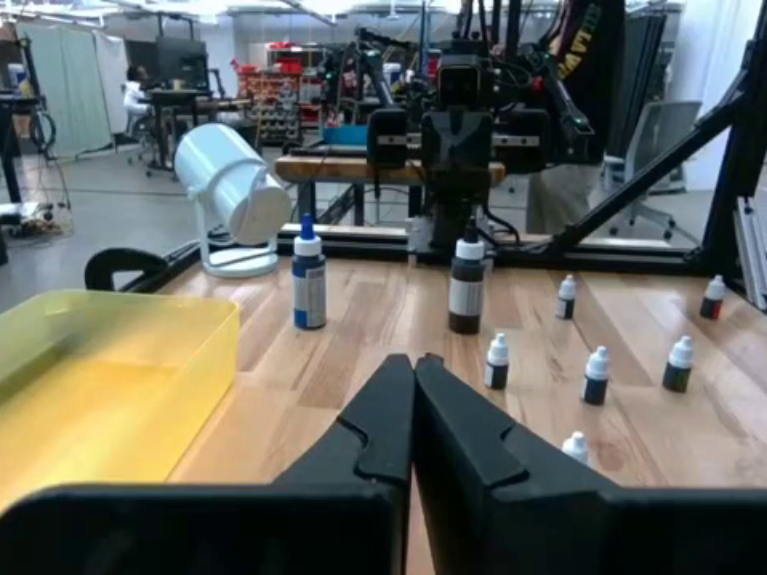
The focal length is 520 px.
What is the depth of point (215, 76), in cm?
425.9
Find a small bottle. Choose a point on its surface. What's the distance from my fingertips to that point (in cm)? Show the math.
Where the fingertips would meet: at (419, 383), depth ≈ 11.0 cm
Small bottle: at (308, 261), depth ≈ 53.1 cm
Forward = object depth − fingertip depth = 53.1 − 11.0 = 42.1 cm
Right of the fingertips ≈ -7.4 cm
Down from the fingertips ≈ -5.1 cm
Straight-line distance = √(forward² + right² + down²) = √(42.1² + (-7.4)² + (-5.1)²) = 43.0 cm
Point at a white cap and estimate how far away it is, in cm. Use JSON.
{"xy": [596, 373], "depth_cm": 43.0}
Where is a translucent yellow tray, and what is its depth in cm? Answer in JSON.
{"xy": [69, 394], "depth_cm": 43.0}
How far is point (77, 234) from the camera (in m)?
3.485
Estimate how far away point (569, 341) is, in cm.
54.2
